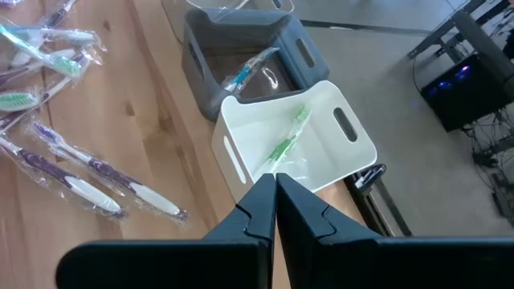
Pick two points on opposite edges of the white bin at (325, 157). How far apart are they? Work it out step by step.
Physical span ≈ 21.1 cm
Opposite edges: (215, 153), (363, 129)
Apparent span = sqrt((363 - 215)^2 + (153 - 129)^2) = 150 px
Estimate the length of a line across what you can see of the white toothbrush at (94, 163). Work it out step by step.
Physical span ≈ 18.5 cm
Opposite edges: (35, 128), (185, 218)
Apparent span = sqrt((185 - 35)^2 + (218 - 128)^2) = 175 px
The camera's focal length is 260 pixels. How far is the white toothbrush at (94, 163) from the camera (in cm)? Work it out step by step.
Distance = focal length * physical span / apparent span = 260 * 18.5 / 175 = 27.5 cm
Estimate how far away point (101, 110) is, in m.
0.316
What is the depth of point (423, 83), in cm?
242.0
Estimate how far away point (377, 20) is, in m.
2.638
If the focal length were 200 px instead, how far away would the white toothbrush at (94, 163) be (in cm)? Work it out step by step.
Distance = focal length * physical span / apparent span = 200 * 18.5 / 175 = 21.1 cm
